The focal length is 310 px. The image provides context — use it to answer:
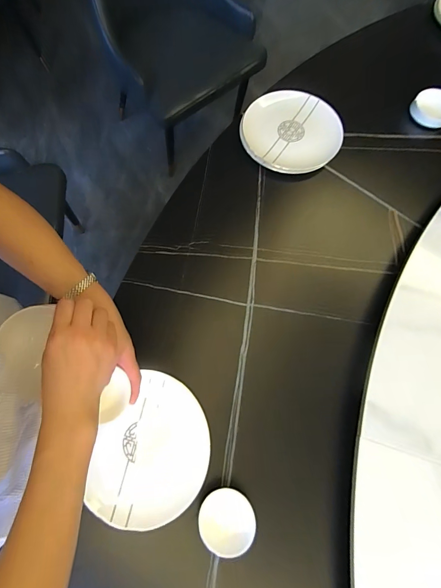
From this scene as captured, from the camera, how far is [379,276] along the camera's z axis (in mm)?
624

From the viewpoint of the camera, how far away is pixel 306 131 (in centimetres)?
63.9

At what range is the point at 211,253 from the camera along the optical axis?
0.58 m

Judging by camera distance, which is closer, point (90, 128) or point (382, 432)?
point (382, 432)

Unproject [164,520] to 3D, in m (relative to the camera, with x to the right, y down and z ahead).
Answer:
(-0.086, 0.302, 0.453)

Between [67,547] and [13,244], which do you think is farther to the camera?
[13,244]

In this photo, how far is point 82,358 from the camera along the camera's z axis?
294 millimetres

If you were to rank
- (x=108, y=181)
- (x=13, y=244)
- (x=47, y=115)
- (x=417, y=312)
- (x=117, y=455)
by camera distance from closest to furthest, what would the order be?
(x=13, y=244) → (x=117, y=455) → (x=417, y=312) → (x=108, y=181) → (x=47, y=115)

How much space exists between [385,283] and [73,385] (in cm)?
56.0

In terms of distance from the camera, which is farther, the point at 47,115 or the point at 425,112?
the point at 47,115

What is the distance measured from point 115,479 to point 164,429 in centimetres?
9.5

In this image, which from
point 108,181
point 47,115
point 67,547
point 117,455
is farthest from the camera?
point 47,115

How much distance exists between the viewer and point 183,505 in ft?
1.51

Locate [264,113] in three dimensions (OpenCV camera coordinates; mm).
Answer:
(85, -383, 622)

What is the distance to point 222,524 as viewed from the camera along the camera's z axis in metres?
0.47

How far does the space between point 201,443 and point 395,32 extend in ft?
3.39

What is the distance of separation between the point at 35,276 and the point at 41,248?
4.3cm

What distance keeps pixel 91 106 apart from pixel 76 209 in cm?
63.8

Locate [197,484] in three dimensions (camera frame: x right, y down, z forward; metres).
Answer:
(-0.042, 0.262, 0.469)

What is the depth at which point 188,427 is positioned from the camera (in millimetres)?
488

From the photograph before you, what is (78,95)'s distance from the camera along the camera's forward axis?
1545 millimetres

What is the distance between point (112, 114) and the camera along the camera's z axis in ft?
4.67

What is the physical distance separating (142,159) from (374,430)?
4.372 ft
